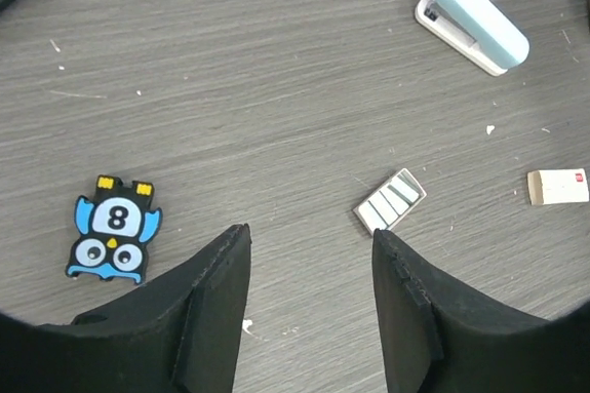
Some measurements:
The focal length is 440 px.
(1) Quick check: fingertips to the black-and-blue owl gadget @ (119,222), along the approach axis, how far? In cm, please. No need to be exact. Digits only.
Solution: 9
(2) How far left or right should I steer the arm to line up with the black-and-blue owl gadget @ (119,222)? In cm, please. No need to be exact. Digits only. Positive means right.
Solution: -13
